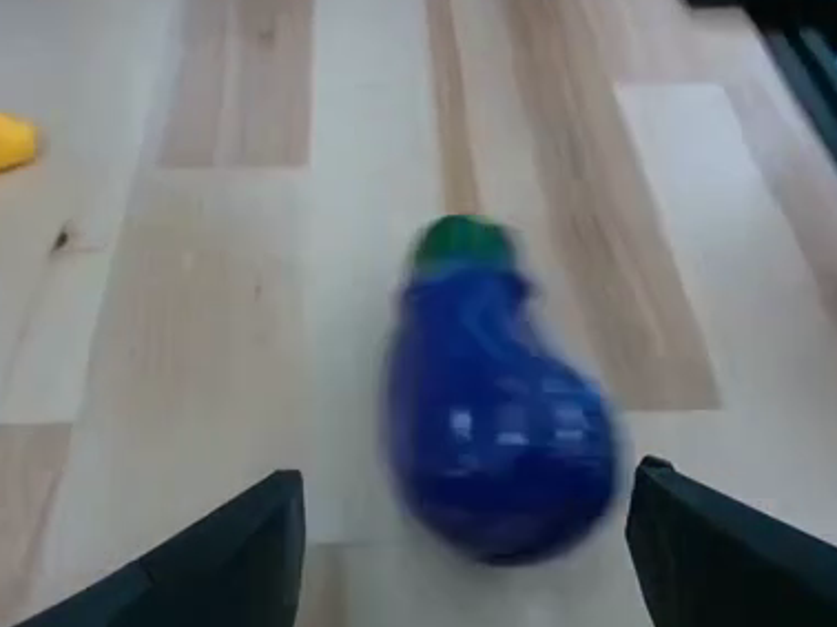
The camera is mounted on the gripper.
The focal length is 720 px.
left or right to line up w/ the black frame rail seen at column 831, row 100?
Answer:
right
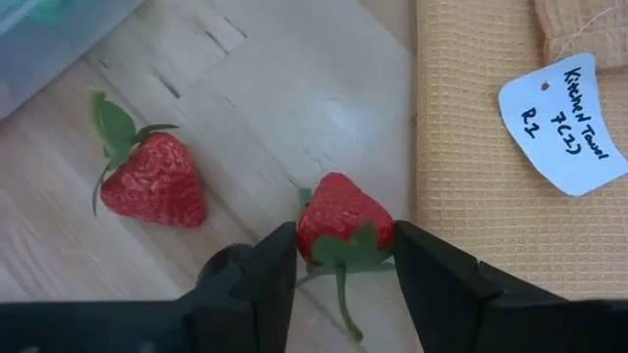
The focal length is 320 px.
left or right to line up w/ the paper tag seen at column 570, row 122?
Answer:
right
